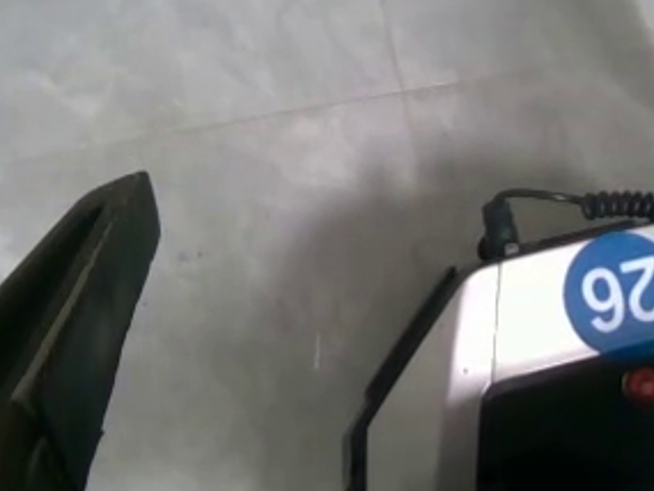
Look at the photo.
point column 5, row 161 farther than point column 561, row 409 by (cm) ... 25.1
